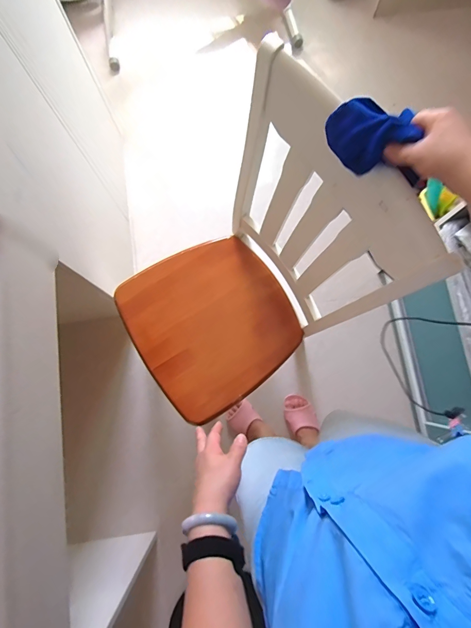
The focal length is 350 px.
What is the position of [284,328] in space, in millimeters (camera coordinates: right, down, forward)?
(126, 37, 893)

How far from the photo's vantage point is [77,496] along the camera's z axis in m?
1.065

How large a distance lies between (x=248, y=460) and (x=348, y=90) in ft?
5.078

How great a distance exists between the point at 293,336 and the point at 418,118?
1.845 feet

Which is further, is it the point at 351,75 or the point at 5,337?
the point at 351,75

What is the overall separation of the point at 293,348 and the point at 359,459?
0.514 metres

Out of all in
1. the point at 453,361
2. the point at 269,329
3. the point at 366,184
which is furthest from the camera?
the point at 453,361

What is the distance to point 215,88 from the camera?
147.1cm

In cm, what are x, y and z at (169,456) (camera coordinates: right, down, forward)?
(-23.5, 50.3, 122.5)

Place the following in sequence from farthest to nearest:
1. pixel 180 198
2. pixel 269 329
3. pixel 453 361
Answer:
pixel 180 198, pixel 453 361, pixel 269 329

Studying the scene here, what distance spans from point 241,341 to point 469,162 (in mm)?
591

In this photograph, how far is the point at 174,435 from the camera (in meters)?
1.235

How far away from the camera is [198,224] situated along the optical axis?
52.72 inches

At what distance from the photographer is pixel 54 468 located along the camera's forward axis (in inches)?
23.91

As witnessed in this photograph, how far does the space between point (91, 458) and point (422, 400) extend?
1100 mm

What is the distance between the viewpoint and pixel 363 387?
3.793 ft

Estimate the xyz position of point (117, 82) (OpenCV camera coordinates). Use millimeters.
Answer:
(-477, -933, 1395)

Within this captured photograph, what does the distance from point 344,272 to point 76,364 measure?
3.110 ft

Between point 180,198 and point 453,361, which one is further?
point 180,198

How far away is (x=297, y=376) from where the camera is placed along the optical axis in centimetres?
122.3

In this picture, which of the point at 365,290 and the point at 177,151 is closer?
the point at 365,290

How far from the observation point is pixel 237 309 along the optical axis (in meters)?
0.871

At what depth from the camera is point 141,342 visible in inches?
33.51
